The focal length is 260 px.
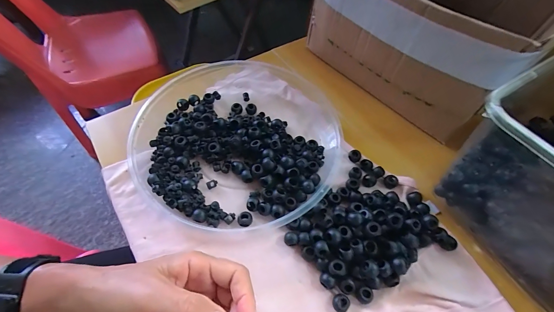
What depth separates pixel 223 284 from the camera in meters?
0.21

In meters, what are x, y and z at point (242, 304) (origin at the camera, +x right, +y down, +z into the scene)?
(-0.025, 0.110, 0.195)

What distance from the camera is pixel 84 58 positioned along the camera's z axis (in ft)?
2.62

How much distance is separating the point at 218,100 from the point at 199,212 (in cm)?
16.5

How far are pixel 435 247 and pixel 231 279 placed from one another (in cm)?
21.5

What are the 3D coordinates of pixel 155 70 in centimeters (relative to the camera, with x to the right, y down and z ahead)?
(-32.5, -22.9, 70.7)

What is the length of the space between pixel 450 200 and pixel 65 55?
39.92 inches

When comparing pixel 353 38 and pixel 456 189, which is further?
pixel 353 38

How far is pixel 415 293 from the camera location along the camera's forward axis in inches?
9.91

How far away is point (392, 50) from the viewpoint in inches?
12.52

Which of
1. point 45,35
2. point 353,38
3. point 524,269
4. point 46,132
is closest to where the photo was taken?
point 524,269

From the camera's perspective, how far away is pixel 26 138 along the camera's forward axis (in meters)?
0.90

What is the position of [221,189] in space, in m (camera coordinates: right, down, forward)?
(-0.064, 0.039, 0.306)

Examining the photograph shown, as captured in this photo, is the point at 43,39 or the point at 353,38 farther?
the point at 43,39

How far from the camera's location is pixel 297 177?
0.964ft

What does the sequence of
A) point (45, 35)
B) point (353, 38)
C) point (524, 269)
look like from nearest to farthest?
point (524, 269)
point (353, 38)
point (45, 35)

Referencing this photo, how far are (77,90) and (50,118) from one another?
0.42 metres

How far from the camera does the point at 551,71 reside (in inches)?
15.23

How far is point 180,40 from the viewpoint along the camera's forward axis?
1.12 metres

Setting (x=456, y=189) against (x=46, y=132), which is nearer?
(x=456, y=189)

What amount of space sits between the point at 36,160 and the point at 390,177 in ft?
3.61

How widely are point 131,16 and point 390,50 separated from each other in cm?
77.1

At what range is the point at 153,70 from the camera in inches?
27.95
